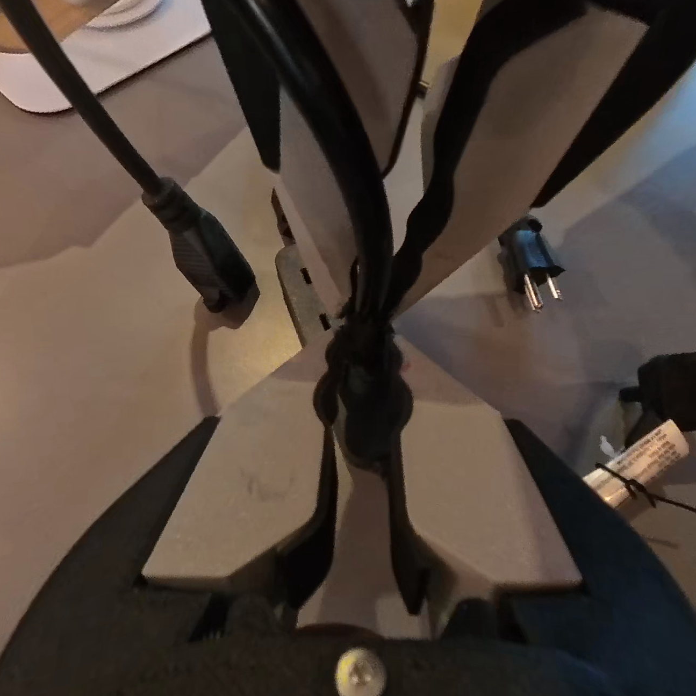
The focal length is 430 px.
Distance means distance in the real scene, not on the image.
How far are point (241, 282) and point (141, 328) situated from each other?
6.0 cm

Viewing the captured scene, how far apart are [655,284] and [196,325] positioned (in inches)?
10.30

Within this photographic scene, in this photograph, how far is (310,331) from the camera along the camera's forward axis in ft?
0.749

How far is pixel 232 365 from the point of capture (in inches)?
8.94

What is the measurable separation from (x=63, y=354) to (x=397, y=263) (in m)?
0.190

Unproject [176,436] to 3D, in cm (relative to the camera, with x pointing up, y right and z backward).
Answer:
(-4.4, -8.3, -21.0)

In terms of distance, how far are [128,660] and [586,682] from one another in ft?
0.181

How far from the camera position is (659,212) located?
0.271m

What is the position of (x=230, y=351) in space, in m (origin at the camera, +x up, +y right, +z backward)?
(-0.003, -0.061, -0.230)

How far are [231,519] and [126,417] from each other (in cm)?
16.8

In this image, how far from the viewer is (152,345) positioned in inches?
9.13

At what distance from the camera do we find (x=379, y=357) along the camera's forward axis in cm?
13.9

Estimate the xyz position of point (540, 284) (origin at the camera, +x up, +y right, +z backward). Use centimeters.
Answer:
(3.5, 11.1, -24.8)

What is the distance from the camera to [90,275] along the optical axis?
25.1cm

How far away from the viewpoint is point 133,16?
34.2 centimetres

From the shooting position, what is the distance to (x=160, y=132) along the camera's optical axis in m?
0.302

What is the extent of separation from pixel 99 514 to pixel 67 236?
16.4cm

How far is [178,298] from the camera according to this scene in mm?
245
